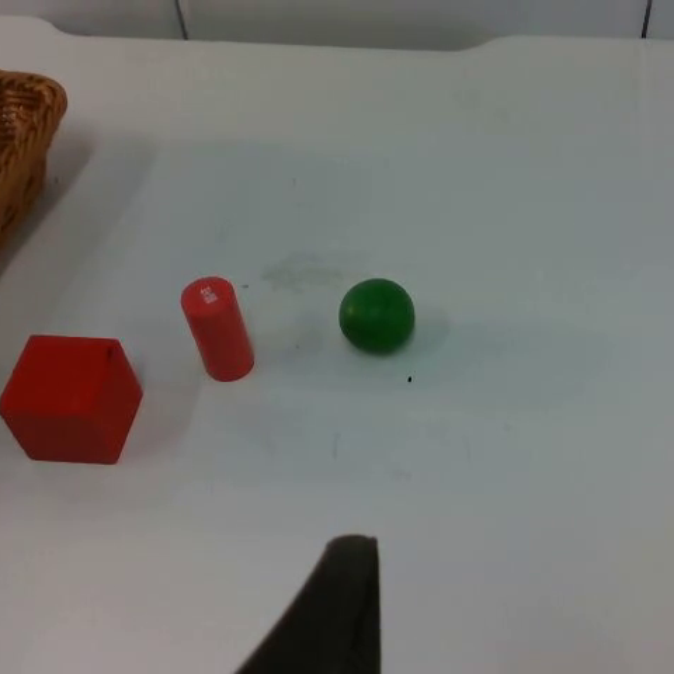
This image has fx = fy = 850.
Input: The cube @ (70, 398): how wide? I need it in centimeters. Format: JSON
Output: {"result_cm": 7.3}
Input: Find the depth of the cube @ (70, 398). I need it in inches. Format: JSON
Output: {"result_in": 16.9}
